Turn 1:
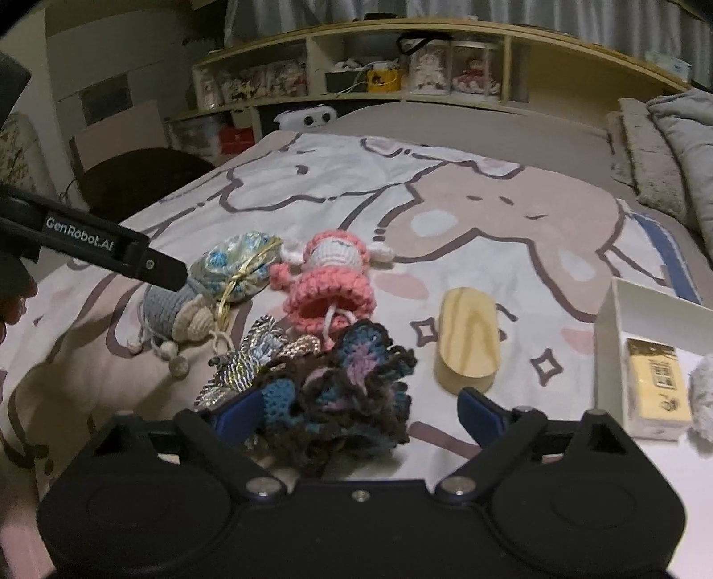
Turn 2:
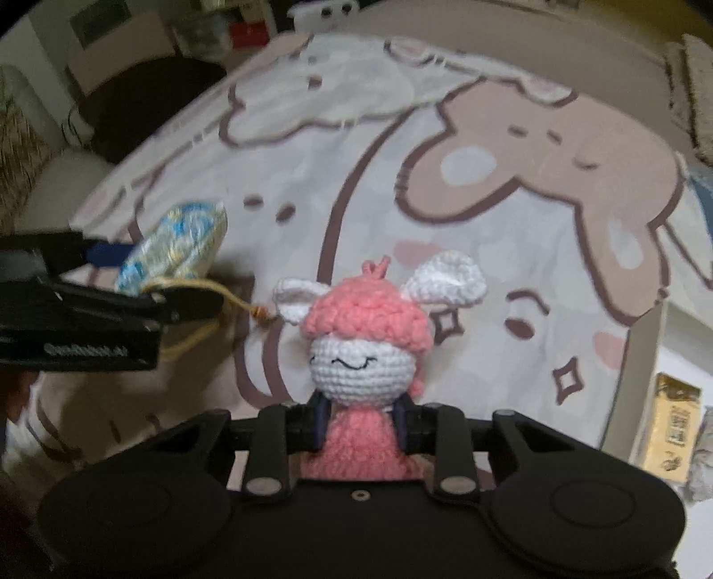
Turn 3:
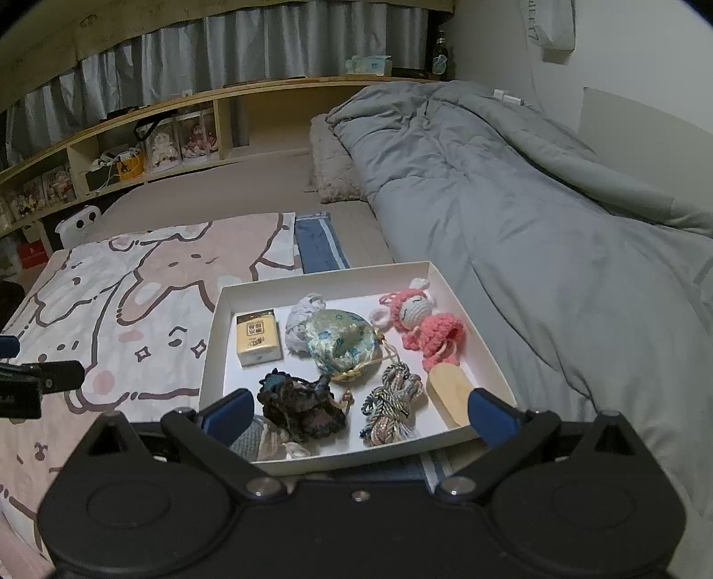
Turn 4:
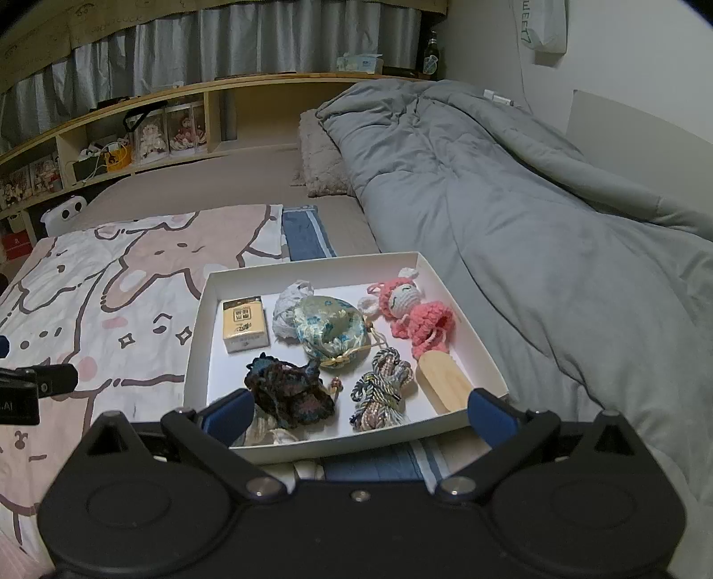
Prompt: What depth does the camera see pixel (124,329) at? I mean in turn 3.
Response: approx. 45.1 cm

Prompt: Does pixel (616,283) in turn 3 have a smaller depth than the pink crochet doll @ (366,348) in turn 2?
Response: no

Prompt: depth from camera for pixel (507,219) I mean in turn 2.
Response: approx. 25.9 cm

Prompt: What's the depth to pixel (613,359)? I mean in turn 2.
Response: approx. 19.9 cm

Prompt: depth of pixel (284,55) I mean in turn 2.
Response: approx. 42.9 cm

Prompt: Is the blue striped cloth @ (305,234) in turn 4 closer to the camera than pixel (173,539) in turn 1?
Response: no

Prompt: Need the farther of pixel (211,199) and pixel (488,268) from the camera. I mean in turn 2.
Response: pixel (211,199)

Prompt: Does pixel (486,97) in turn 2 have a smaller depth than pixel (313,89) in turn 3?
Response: yes

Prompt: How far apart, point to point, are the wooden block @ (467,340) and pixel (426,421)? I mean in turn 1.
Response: approx. 6.5 cm

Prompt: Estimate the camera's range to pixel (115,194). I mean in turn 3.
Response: approx. 106.3 cm

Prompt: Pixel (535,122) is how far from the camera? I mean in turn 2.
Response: approx. 31.2 cm

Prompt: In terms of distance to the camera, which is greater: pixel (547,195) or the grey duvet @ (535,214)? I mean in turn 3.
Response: pixel (547,195)

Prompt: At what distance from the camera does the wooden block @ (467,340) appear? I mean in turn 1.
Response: approx. 22.5 cm

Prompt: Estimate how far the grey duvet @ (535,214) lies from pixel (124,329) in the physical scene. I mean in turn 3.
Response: approx. 68.4 cm

